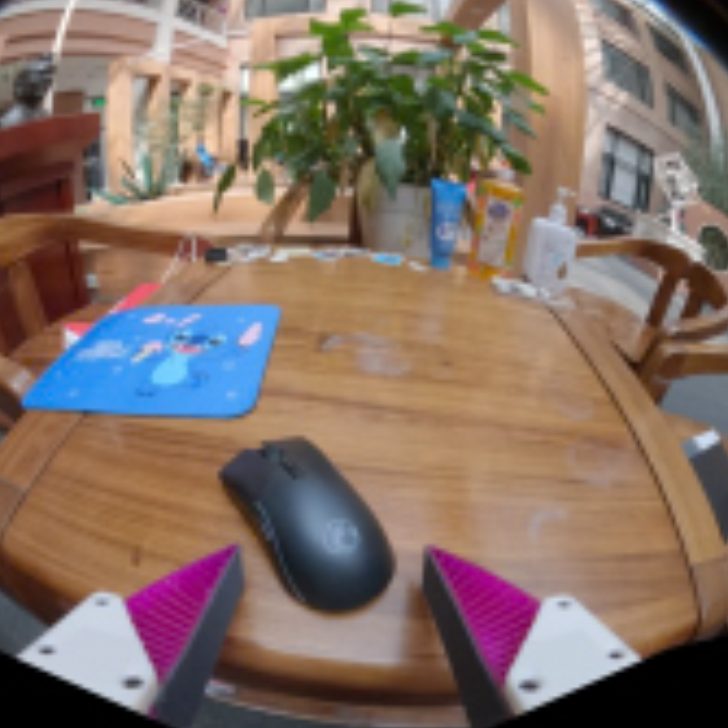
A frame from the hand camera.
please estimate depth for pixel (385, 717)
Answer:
13.6 cm
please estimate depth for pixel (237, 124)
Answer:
566.0 cm
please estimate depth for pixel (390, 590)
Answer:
17.8 cm
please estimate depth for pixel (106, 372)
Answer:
31.6 cm
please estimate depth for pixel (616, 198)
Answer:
588.0 cm
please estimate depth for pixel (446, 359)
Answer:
38.5 cm
